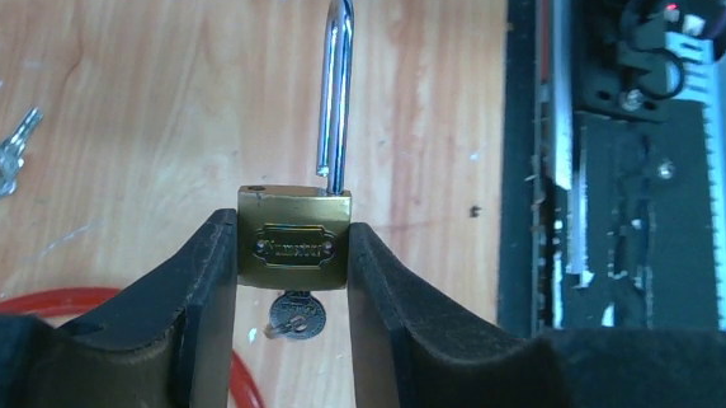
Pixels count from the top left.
Width-wise, the small round-headed key comes in at 16 millimetres.
A string stretched from the small brass padlock seen at (295, 240) to the small round-headed key seen at (298, 315) would measure 25 millimetres.
